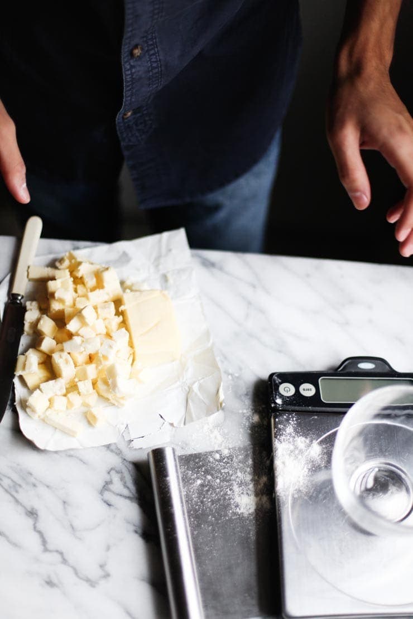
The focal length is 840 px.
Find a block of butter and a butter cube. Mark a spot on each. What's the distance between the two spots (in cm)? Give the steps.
Block of butter: pixel (152, 327), depth ≈ 80.0 cm
Butter cube: pixel (62, 423), depth ≈ 75.7 cm
Gap in the image plane ≈ 11.5 cm
Depth gap = 80.0 - 75.7 = 4.3 cm
Straight-line distance = √(gap in the image plane² + depth gap²) = √(11.5² + 4.3²) = 12.3 cm
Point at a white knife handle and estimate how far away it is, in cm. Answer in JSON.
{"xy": [27, 254], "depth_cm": 85.3}
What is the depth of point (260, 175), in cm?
101.3
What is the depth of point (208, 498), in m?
0.740
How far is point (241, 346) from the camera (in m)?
0.831
